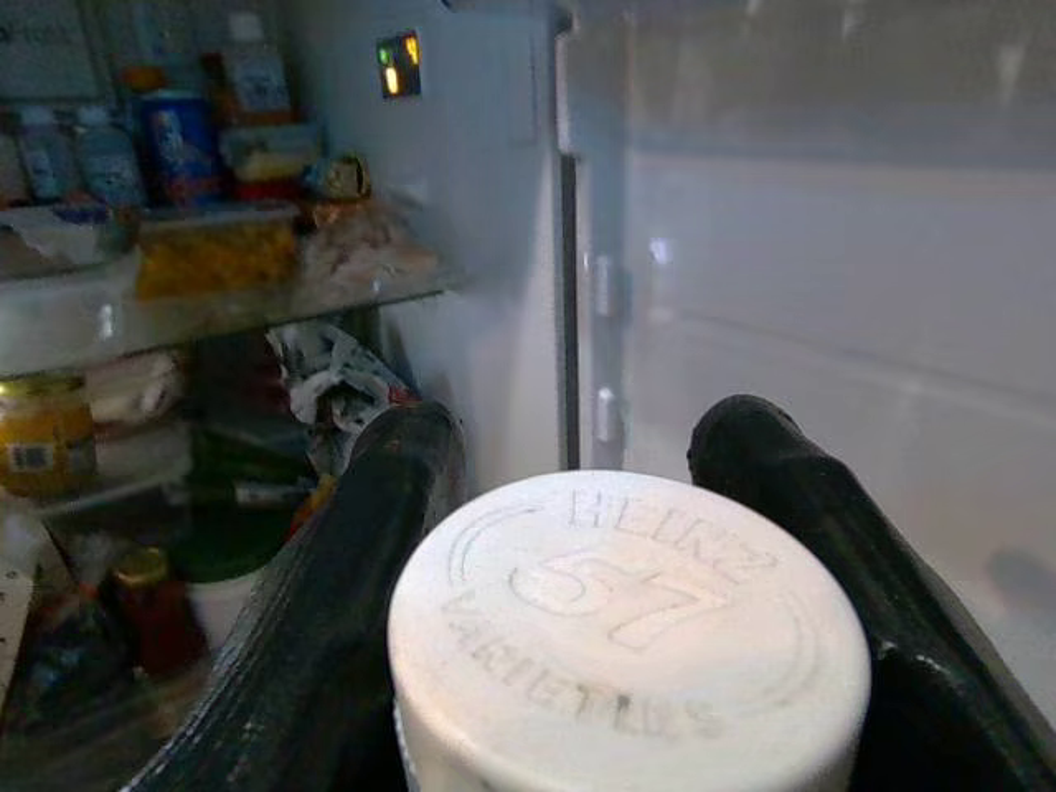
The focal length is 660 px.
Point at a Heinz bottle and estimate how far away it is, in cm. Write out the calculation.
Position in the image: (627, 634)
Edge pixels: (390, 631), (860, 631)
Apparent span = 860 - 390 = 470 px
Real span ~ 4.0 cm
Distance = focal length * real span / apparent span = 660 * 4.0 / 470 = 5.6 cm
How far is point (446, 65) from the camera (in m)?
0.474
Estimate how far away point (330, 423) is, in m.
0.582
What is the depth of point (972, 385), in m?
0.242
